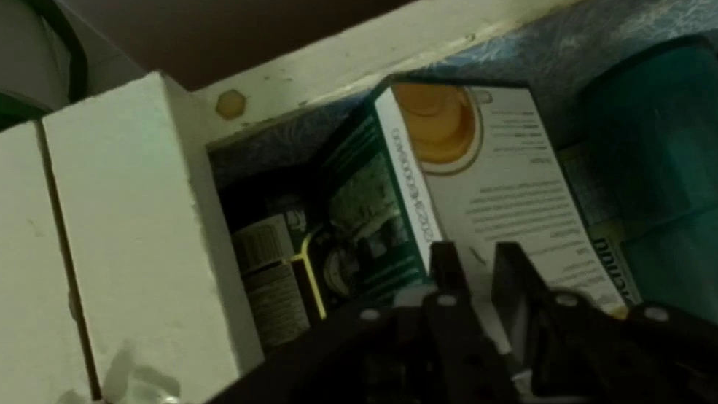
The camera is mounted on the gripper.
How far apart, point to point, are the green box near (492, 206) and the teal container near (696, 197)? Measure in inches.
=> 4.0 in.
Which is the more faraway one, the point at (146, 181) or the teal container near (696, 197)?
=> The teal container near (696, 197).
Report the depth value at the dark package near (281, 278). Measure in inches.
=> 7.9 in.
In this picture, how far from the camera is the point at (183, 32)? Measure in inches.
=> 11.4 in.
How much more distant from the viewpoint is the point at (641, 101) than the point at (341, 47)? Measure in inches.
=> 2.0 in.
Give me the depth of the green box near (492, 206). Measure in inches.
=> 7.5 in.
